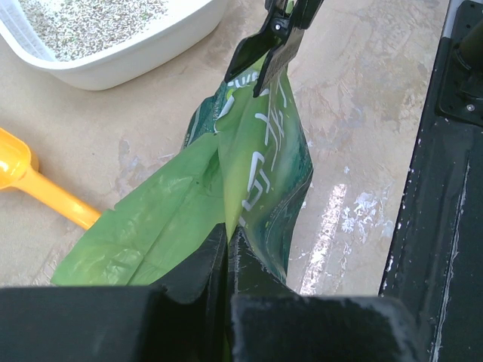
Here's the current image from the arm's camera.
Operator: Along the approach direction, how far is the scoop past the fingertips (cm)?
Robot: approximately 14.1 cm
Operator: What's the z-distance of the litter box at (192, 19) from the camera (cm)?
Robot: approximately 32.8 cm
Operator: my fingertips and the black clip: how far apart (cm)?
Robot: approximately 10.7 cm
